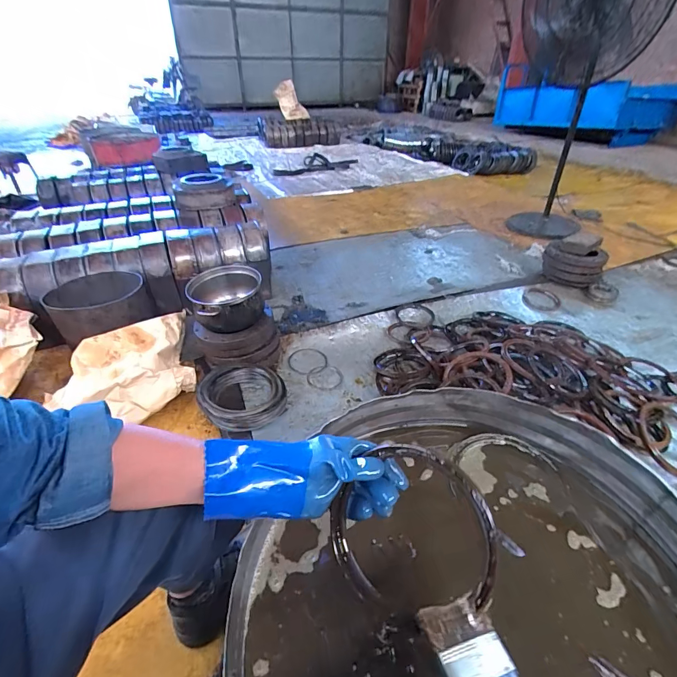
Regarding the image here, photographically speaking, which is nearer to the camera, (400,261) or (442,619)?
(442,619)

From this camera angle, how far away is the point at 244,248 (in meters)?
1.40

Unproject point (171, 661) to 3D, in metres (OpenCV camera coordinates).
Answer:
(-0.285, 0.553, 0.637)

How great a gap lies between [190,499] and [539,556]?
0.45m

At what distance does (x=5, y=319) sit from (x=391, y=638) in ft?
4.46

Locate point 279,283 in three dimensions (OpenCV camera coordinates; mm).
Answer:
(-262, -243, 1643)

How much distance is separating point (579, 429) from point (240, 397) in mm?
818

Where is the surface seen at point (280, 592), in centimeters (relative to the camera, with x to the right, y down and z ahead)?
(-7.1, 30.8, 45.2)

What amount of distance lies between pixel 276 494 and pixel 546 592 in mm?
360

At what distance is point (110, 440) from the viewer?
0.35 meters

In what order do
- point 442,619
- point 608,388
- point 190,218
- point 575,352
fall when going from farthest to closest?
point 190,218, point 575,352, point 608,388, point 442,619

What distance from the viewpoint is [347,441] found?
17.54 inches

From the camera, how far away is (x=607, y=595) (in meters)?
0.46

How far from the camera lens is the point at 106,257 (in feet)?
4.31

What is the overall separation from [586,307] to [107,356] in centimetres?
177.0

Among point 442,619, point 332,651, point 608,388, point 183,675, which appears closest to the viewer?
point 442,619

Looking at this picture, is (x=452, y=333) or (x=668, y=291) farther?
(x=668, y=291)

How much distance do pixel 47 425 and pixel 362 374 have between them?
88.3 centimetres

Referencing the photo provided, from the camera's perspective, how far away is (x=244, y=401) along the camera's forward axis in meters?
1.04

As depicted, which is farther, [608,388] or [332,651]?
[608,388]

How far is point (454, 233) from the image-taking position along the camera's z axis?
2.16 metres

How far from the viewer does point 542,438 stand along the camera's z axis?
60.6 cm

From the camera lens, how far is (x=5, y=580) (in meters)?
0.35
